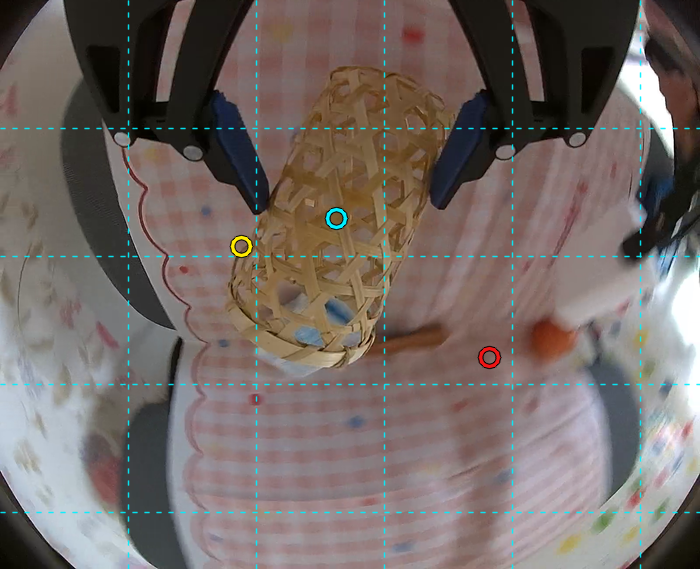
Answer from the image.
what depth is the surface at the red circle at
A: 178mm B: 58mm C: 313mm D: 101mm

C

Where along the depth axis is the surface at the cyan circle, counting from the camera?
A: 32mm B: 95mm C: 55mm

B

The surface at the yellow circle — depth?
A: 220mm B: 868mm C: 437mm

A

